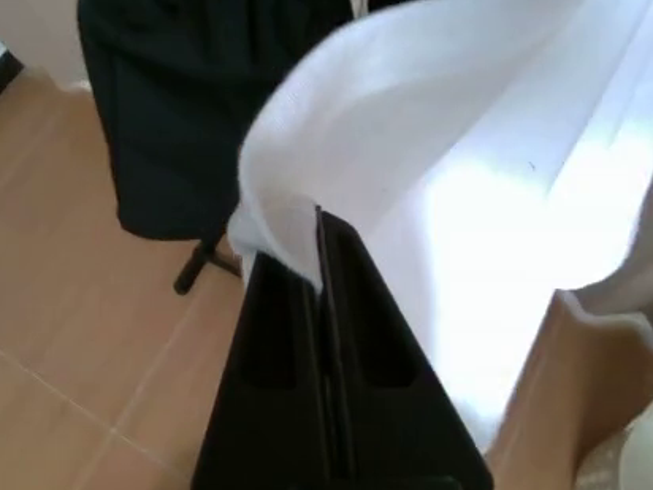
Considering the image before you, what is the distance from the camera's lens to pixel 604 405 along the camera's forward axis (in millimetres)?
1186

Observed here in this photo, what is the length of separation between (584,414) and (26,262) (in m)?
1.53

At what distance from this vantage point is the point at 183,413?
1237 millimetres

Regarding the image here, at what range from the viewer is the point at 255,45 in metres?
0.53

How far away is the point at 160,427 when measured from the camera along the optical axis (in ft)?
4.02

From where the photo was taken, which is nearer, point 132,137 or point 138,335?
point 132,137

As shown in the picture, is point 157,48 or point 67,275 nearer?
point 157,48

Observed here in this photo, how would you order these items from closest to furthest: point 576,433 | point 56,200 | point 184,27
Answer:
point 184,27 < point 576,433 < point 56,200

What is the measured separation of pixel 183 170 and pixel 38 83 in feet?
4.94

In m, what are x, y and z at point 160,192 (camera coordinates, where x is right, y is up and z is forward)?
(-0.207, 0.066, 0.623)

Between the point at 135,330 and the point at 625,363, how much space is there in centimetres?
119.3

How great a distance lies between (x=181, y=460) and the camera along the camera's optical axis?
119.0 cm

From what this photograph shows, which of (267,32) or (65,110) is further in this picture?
(65,110)

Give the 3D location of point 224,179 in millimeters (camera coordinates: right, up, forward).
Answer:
(-137, 87, 673)

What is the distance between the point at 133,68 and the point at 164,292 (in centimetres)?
98.5

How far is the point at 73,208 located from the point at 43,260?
187 millimetres

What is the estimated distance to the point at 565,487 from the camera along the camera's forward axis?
3.665 feet

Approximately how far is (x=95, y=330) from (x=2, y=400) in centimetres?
30.6

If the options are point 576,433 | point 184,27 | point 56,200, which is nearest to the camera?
point 184,27

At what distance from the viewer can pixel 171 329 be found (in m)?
1.33

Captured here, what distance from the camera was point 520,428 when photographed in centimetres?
117.1

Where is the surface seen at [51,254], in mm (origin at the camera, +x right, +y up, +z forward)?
(-827, -28, 1456)

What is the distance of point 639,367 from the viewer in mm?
1218
